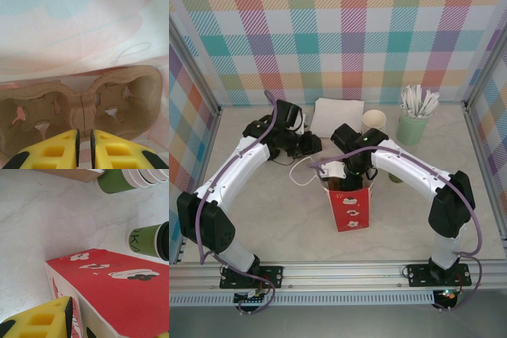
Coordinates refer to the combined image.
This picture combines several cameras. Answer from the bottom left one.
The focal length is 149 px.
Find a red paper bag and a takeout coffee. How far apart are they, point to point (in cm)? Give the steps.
Red paper bag: at (140, 297), depth ~ 8.0 cm
Takeout coffee: at (146, 241), depth ~ 33.6 cm
Offset across the image ~ 11.7 cm
Depth offset = 33.6 - 8.0 = 25.6 cm
Straight-line distance = sqrt(offset across the image**2 + depth offset**2) = sqrt(11.7**2 + 25.6**2) = 28.1 cm
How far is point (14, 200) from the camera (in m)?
0.260
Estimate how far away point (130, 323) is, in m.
0.060
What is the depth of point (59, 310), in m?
0.070
